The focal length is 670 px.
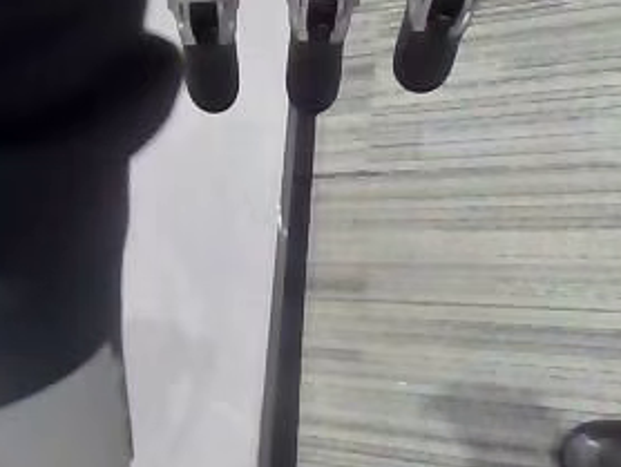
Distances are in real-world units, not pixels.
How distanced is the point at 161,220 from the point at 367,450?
338 millimetres

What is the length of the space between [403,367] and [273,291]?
0.513ft

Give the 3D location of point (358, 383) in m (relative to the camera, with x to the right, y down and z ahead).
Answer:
(0.050, 0.158, 0.715)

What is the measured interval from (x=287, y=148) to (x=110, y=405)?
0.66 m

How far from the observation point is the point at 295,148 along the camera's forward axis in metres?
0.74

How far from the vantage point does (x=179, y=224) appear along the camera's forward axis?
1.782 ft

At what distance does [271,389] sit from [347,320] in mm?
124

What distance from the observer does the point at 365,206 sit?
2.489ft

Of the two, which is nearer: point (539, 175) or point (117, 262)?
point (117, 262)

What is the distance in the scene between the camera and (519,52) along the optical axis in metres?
0.72

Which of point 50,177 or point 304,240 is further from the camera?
point 304,240

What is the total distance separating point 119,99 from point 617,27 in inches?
28.84

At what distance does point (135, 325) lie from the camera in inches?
19.20

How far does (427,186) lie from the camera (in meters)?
0.73

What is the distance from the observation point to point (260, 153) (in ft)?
2.19

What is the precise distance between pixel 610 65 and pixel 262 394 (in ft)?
1.52

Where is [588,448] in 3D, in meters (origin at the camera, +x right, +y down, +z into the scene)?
(0.244, 0.189, 0.609)

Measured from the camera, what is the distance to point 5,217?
49 millimetres

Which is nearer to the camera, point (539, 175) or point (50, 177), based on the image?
point (50, 177)

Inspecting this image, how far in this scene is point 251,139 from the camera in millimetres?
654

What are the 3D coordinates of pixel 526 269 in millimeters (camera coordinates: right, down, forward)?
(208, 34, 670)
